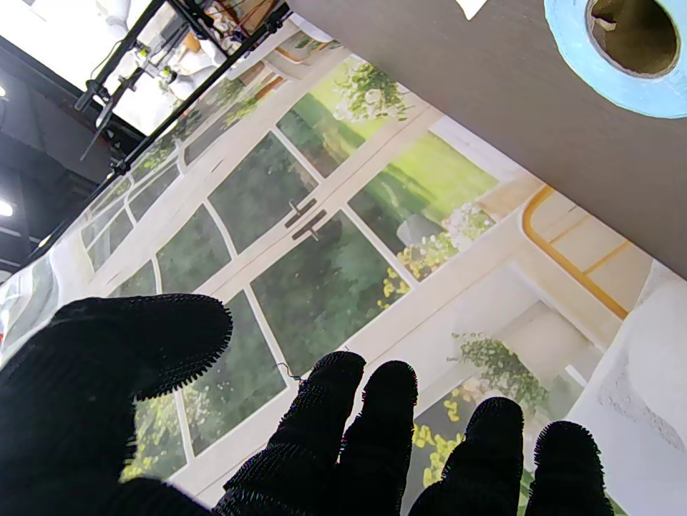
Report the depth value at point (670, 151). Roughly is fine. ~29 centimetres
Could you estimate how much farther point (198, 112) is from the camera than point (423, 479)? Roughly is fine. ~65 centimetres
Estimate the camera's range to point (191, 215). Roughly is fine. ~84 centimetres
How much distance separates the camera from point (347, 228)? Roughly is fine. ~61 centimetres
Point (262, 131): less than 200 centimetres from camera? (Y/N) Y
Camera distance of point (290, 213)? Roughly is fine. ~69 centimetres
What distance separates point (198, 112) from point (670, 151)? Roughly is fine. ~102 centimetres
